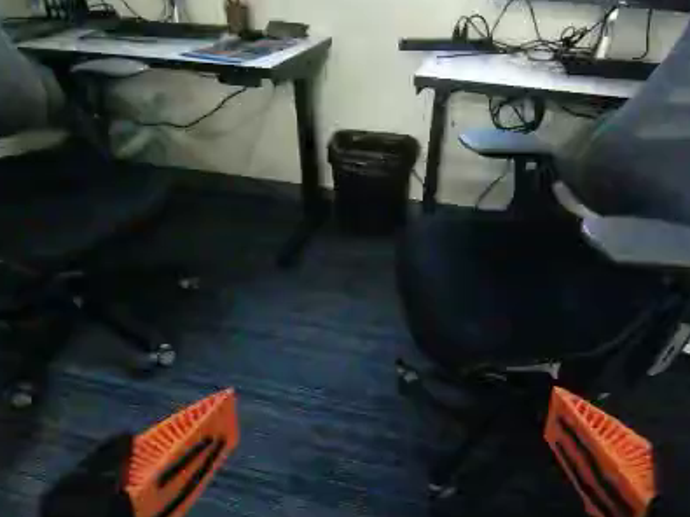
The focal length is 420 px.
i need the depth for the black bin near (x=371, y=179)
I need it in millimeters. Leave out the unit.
1808
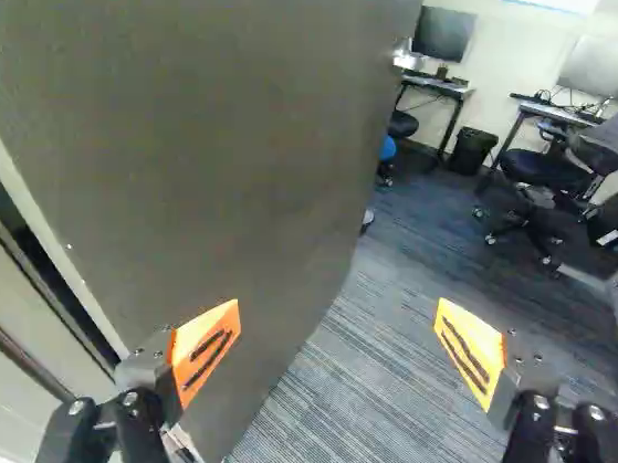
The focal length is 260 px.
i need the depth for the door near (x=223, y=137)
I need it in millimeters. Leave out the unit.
303
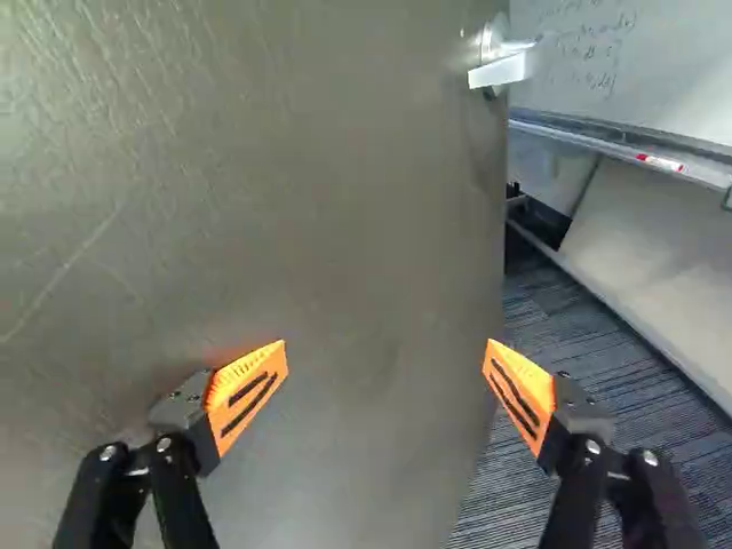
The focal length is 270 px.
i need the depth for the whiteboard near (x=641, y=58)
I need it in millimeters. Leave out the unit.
728
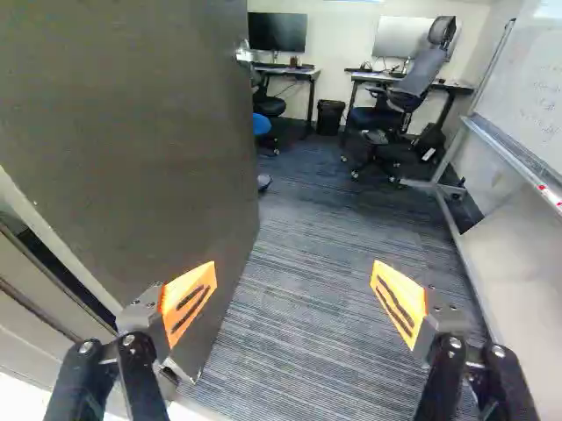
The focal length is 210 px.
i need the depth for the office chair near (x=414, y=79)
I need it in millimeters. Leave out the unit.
1733
